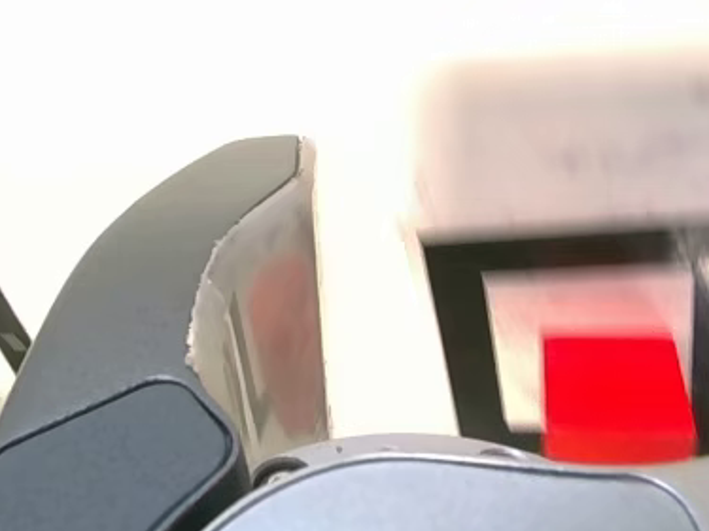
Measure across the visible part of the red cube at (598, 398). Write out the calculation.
True size ≈ 4.0 cm
Edges: (543, 398), (687, 398)
Size in pixels = 687 - 543 = 144 px
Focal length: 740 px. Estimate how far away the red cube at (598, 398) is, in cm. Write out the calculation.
Depth = focal length × true size / size in pixels = 740 × 4.0 / 144 = 20.6 cm
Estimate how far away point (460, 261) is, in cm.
23.6
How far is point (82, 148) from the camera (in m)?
0.246
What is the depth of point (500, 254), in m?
0.231
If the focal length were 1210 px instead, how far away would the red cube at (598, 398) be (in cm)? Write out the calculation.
Depth = focal length × true size / size in pixels = 1210 × 4.0 / 144 = 33.6 cm
